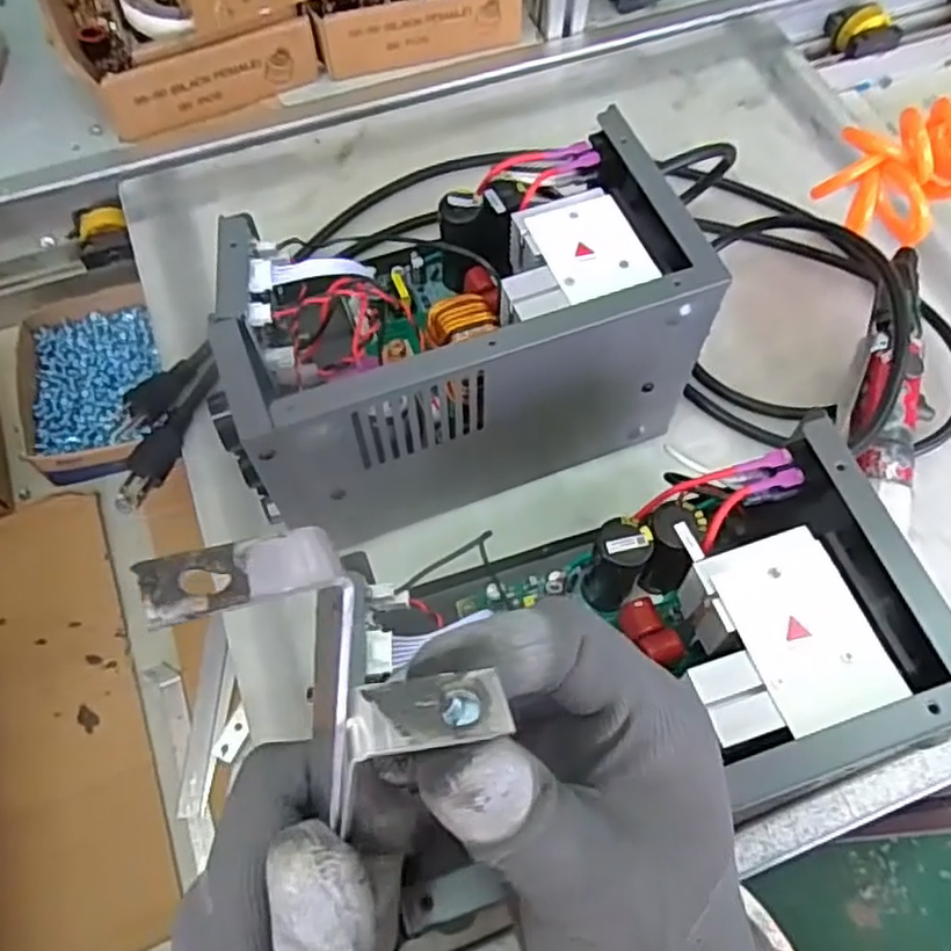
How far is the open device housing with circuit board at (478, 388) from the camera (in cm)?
46.4
